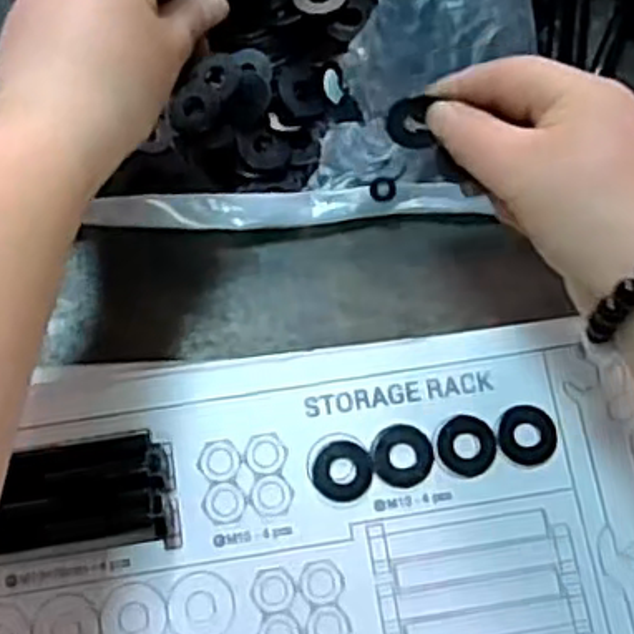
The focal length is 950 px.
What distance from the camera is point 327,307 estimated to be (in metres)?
0.422

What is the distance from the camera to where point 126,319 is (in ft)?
1.386

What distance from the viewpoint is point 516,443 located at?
383 mm

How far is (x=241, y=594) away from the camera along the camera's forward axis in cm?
36.5

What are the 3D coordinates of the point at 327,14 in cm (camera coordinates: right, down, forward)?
(0.5, -13.9, 44.2)

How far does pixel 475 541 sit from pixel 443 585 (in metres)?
0.021

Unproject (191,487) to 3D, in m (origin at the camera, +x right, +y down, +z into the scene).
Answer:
(-0.050, 0.068, 0.379)

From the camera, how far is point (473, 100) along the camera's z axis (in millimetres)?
350

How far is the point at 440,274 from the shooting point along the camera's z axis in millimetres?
425

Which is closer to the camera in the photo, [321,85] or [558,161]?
[558,161]

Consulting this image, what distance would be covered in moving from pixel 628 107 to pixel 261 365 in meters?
0.175

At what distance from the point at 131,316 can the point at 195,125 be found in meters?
0.091

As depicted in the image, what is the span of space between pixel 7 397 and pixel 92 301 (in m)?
0.143

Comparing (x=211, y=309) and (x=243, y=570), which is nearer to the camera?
(x=243, y=570)

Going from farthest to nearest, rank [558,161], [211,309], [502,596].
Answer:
[211,309] > [502,596] > [558,161]

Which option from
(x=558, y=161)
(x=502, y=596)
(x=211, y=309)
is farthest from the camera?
(x=211, y=309)

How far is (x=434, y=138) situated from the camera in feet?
1.181

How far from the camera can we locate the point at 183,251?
1.418ft

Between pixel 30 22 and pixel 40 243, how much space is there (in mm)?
88

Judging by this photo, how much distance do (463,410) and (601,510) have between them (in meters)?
0.067

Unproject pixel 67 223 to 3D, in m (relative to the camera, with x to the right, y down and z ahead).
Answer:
(-0.081, -0.030, 0.314)

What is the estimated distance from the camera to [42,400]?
1.277 feet

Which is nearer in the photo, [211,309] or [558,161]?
[558,161]
